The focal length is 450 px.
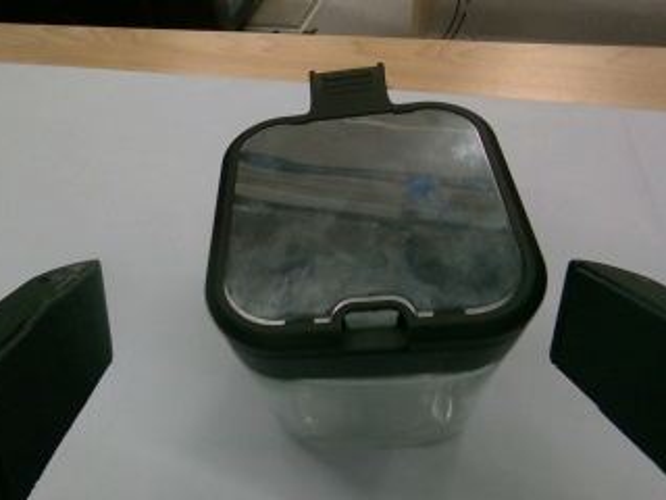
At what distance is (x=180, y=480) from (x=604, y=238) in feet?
0.646

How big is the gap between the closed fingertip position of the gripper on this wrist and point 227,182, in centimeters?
3.7

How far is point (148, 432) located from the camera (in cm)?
16.7

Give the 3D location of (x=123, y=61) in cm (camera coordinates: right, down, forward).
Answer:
(-17.9, -16.1, 37.1)

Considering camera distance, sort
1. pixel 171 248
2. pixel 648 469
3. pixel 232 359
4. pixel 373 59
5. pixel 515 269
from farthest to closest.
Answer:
pixel 373 59
pixel 171 248
pixel 232 359
pixel 648 469
pixel 515 269

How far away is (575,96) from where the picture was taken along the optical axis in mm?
293

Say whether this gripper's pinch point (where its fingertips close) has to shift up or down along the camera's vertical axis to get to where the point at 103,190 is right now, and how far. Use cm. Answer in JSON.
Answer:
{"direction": "up", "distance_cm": 4.1}

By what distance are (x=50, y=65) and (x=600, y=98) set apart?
39.7 cm

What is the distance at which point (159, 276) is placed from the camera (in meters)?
0.210

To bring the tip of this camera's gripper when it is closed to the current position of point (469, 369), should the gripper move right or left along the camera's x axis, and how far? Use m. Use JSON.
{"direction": "right", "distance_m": 0.032}

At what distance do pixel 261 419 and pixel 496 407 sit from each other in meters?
0.084

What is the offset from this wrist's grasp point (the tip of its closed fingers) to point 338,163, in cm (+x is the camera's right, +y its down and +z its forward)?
(0.3, -2.9, 0.8)

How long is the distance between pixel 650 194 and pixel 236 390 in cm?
20.3

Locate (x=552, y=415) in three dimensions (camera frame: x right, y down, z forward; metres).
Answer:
(0.075, 0.057, 0.161)

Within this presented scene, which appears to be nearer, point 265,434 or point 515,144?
point 265,434

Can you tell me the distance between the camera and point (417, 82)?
315mm

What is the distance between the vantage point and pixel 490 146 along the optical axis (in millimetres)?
119

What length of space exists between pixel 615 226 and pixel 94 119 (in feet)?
1.003

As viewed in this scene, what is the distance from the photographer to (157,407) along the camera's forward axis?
17.2 cm

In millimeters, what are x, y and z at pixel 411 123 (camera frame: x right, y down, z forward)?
(21, -35, 127)

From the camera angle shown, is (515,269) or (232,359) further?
(232,359)

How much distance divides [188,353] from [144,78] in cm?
22.6

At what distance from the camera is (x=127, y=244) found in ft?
0.731

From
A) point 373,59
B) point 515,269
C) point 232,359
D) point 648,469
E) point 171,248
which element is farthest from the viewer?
point 373,59

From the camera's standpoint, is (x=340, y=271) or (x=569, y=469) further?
(x=569, y=469)

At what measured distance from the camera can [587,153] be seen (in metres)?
0.236

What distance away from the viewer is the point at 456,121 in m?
0.126
